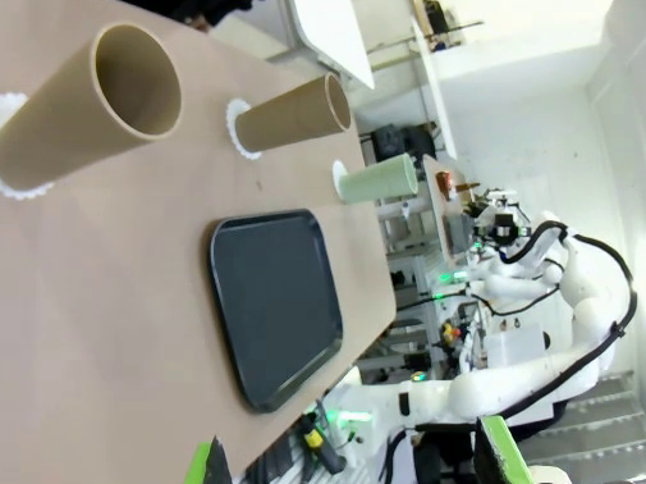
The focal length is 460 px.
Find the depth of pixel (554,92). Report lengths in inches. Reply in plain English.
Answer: From where the picture was taken, pixel (554,92) is about 168.9 in away.
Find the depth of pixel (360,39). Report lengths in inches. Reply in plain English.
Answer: From where the picture was taken, pixel (360,39) is about 60.8 in away.
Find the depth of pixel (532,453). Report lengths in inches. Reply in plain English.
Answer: From where the picture was taken, pixel (532,453) is about 153.8 in away.
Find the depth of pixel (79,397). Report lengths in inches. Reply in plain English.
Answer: From where the picture was taken, pixel (79,397) is about 13.8 in away.
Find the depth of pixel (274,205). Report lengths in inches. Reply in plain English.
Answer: From where the picture was taken, pixel (274,205) is about 28.9 in away.
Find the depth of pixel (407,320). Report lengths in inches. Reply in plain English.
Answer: From where the picture was taken, pixel (407,320) is about 117.1 in away.
